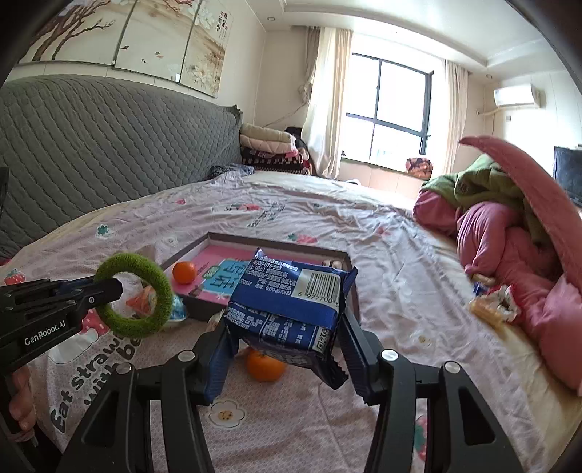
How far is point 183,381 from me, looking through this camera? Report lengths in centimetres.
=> The depth is 5.9 cm.
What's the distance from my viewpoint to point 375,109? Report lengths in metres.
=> That's 2.824 m.
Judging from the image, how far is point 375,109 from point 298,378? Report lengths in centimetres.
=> It comes to 383.5 cm.
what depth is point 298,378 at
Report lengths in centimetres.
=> It's 20.4 cm away.
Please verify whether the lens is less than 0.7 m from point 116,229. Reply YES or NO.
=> YES
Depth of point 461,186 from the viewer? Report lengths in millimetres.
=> The camera is 667 mm from point 461,186.
